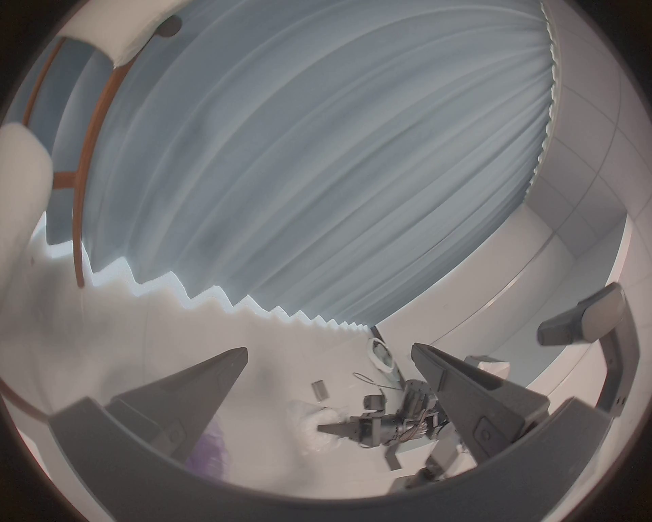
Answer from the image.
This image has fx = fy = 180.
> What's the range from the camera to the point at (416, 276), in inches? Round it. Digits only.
52
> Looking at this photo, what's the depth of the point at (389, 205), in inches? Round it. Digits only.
25
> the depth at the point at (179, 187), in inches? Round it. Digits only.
12
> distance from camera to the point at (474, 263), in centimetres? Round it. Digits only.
163
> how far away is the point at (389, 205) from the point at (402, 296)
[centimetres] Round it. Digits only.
119
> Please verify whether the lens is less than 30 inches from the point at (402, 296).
No
